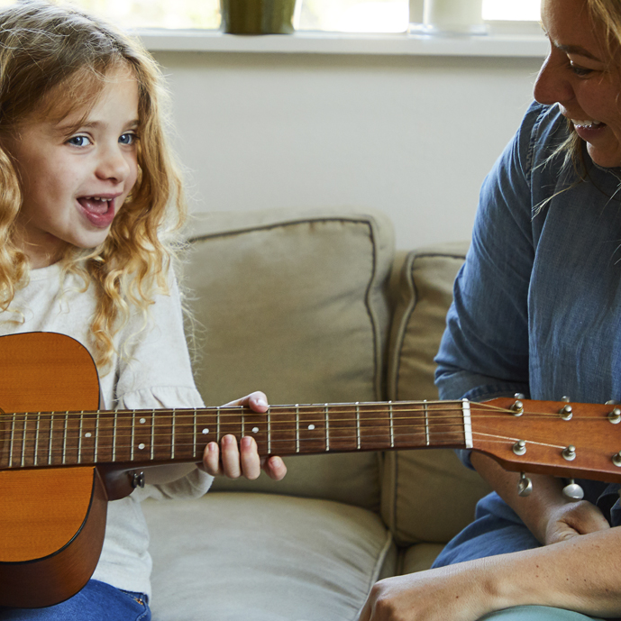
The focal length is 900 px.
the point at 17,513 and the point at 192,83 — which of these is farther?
the point at 192,83

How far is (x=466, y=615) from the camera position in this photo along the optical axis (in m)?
0.91

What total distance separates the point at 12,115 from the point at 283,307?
0.57 meters

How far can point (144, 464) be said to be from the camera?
1.01 m

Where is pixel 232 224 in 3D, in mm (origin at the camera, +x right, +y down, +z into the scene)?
(-140, -154, 1607)

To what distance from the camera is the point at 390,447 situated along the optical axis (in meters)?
0.95

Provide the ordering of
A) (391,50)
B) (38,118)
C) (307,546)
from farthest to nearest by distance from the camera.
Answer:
(391,50)
(307,546)
(38,118)

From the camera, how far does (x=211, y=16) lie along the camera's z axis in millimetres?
1883

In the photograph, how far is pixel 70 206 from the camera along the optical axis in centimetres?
114

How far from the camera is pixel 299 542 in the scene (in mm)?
1357

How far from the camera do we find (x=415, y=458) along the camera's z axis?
1476 mm

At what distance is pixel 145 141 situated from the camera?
123 centimetres

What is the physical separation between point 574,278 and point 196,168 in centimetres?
98

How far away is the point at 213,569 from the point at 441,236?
85cm

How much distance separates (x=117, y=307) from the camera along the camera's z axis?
1.19 meters

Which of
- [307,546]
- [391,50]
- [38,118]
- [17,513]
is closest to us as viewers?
[17,513]

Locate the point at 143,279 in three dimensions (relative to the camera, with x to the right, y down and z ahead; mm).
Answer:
(-229, -42, 1228)

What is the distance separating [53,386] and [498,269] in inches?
21.8

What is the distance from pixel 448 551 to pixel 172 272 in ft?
1.78

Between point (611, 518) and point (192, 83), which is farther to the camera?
point (192, 83)

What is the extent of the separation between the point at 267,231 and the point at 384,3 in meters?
0.62

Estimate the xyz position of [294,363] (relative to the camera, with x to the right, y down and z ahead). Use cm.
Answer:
(-3, 9, 152)

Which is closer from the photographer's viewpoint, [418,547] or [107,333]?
[107,333]
